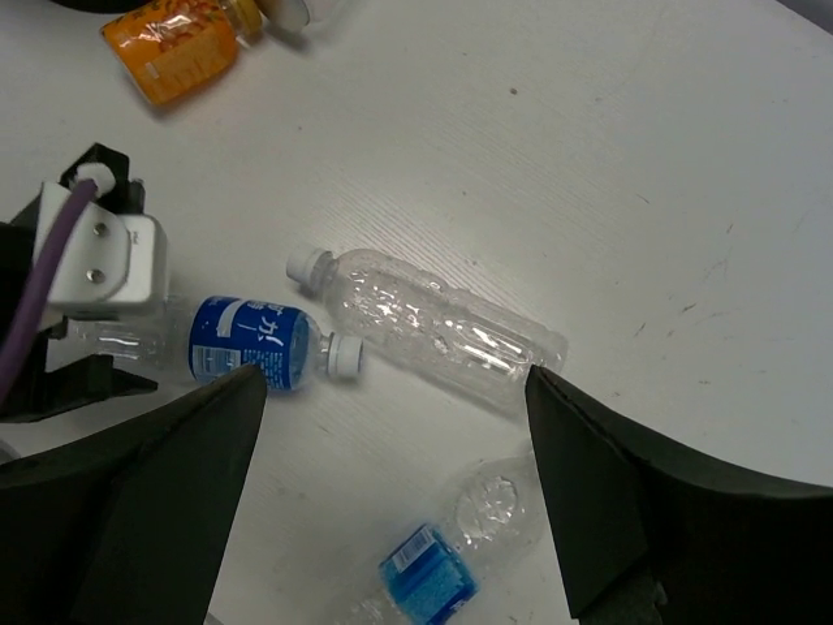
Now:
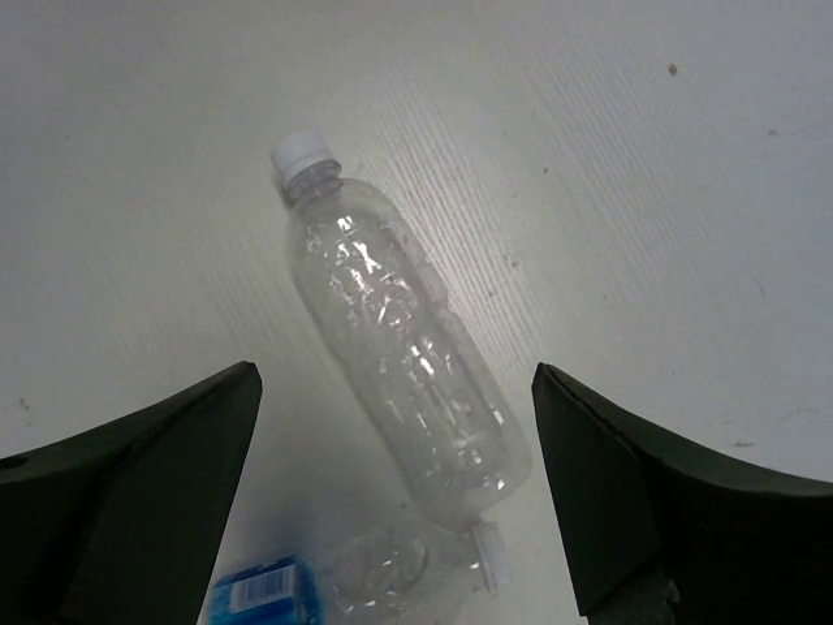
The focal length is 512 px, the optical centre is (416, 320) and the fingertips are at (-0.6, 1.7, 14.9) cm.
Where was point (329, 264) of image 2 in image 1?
[361, 310]
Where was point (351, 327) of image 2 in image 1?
[399, 340]
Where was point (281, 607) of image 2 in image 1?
[431, 549]
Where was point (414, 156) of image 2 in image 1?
[374, 225]
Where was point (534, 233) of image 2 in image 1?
[477, 237]
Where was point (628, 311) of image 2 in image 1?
[565, 257]
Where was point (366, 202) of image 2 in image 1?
[361, 263]
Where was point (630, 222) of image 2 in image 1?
[536, 199]
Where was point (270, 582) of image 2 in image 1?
[416, 542]
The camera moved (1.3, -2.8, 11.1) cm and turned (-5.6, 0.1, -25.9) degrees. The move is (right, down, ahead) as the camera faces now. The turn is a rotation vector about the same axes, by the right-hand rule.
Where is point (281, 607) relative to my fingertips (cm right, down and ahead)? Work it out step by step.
Same point in image 1: (431, 549)
Lens distortion: small
Corrected for the turn = (431, 549) rotated by (5.6, -0.1, 25.9) degrees = (343, 477)
Disparity in y = 477 - 607 = -130 px
Pixels from centre = 477 - 320 = 157 px
Depth = (focal length * move down - pixels from centre * move ahead) / disparity = (512 * (-2.8) - 157 * 11.1) / (-130) = (-1433.6 - 1742.7) / (-130) = -3176.3 / (-130) = 24.4 cm
Right of the camera ~ -6.5 cm
Down from the camera ~ 13.9 cm
From the fingertips = (right, down, depth) - fingertips = (-6.5, 13.9, 24.4) - (-0.6, 1.7, 14.9) = (-5.9, 12.2, 9.5) cm
Between the fingers? no
